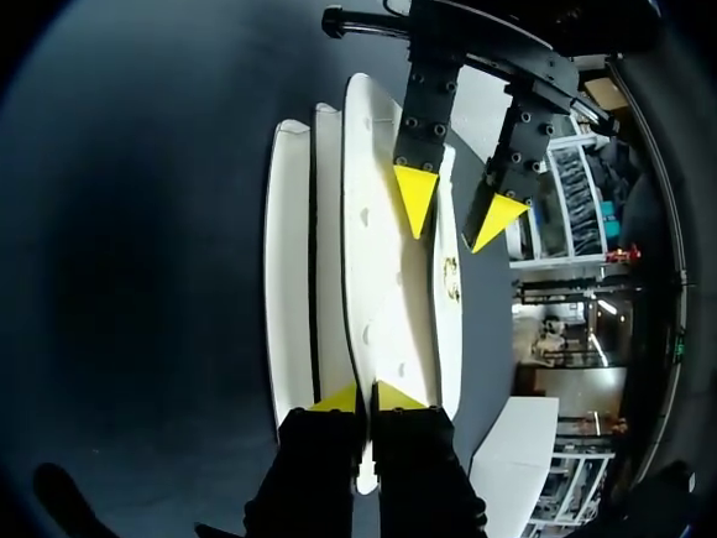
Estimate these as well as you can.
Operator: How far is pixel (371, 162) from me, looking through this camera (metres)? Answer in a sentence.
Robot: From the lens, pixel (371, 162) is about 0.125 m away.
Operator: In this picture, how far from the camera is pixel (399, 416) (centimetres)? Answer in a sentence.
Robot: Looking through the camera, pixel (399, 416) is about 7.5 cm away.
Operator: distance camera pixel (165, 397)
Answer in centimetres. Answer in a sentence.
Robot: From the viewpoint of this photo, pixel (165, 397) is 8.2 cm away.
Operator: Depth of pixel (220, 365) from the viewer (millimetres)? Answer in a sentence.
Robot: From the viewpoint of this photo, pixel (220, 365) is 106 mm away.
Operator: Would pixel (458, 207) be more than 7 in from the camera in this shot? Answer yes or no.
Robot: yes
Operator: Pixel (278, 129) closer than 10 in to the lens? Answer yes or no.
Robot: yes
